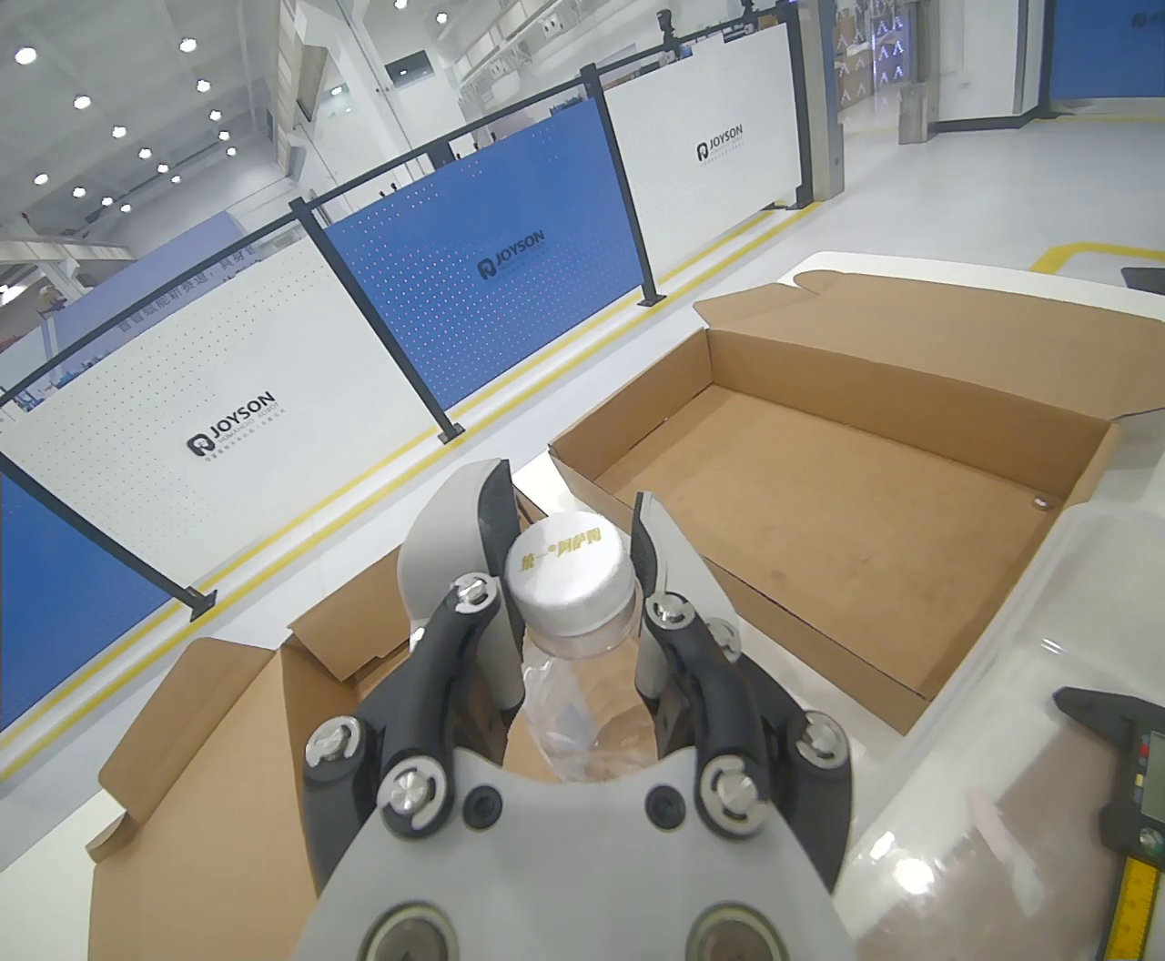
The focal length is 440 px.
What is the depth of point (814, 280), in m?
0.54
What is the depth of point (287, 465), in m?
2.05
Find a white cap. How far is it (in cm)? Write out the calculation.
Position in the image: (568, 569)
Edges: (547, 517), (600, 653)
Size in pixels = sqrt((600 - 547)^2 + (653 - 517)^2) = 146 px
Real size: about 4.0 cm
Distance from the camera = focal length * real size / size in pixels = 440 * 4.0 / 146 = 12.1 cm
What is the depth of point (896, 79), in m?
2.91
